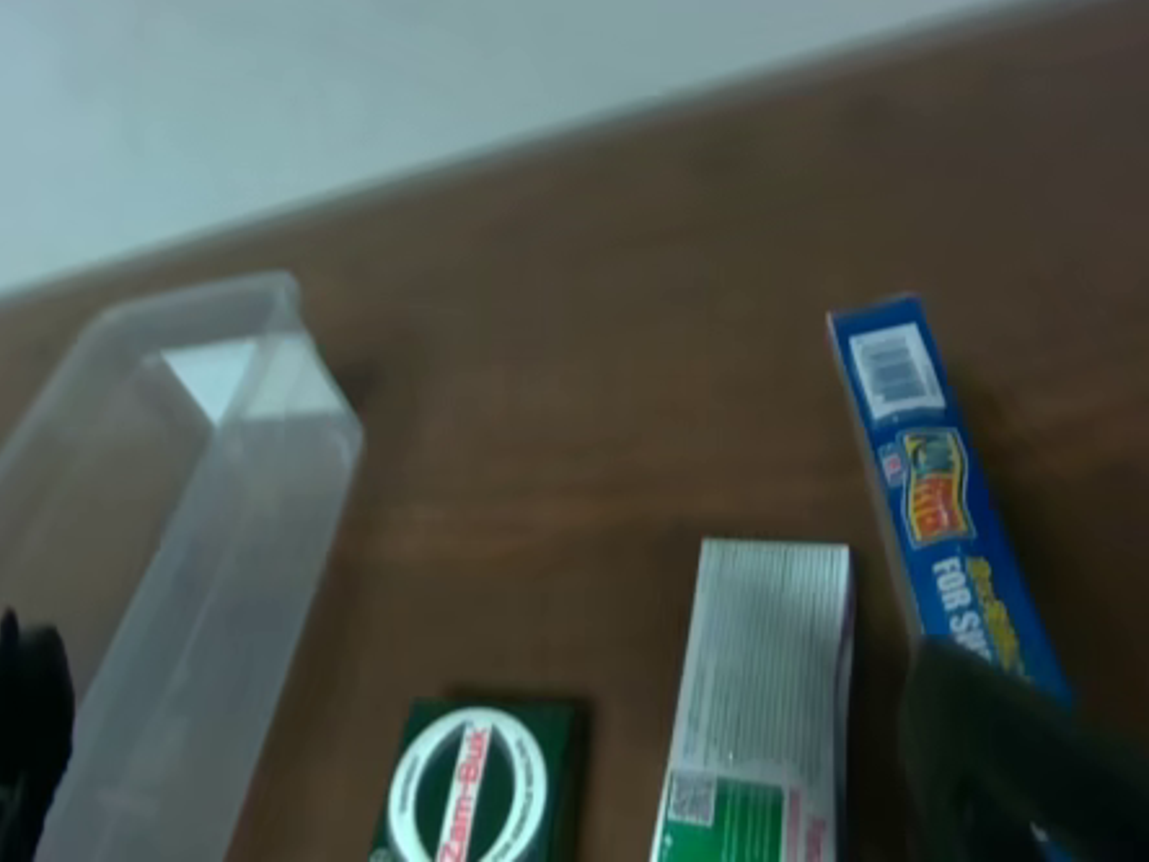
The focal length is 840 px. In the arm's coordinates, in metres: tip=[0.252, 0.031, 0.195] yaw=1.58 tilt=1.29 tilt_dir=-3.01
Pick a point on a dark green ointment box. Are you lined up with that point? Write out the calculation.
Dark green ointment box: at (487, 770)
Going straight down, the gripper lands: below the picture
Offset right in the picture ≈ -0.070 m
Offset up in the picture ≈ 0.073 m
Picture right, in the arm's axes = (cos(yaw), sin(yaw)) = (cos(1.58), sin(1.58)) = (-0.009, 1.000)
Picture up, in the arm's axes = (-sin(yaw), cos(yaw)) = (-1.000, -0.009)
Move = offset right * picture right + offset up * picture up = -0.070 * (-0.009, 1.000) + 0.073 * (-1.000, -0.009) = (-0.072, -0.071) m
Goal = tip + move = (0.252, 0.031) + (-0.072, -0.071) = (0.180, -0.040) m
Length of the move = sqrt((-0.072)^2 + (-0.071)^2) = 0.101 m
Lined up (within 0.02 m)? 0.101 >= 0.02, so no
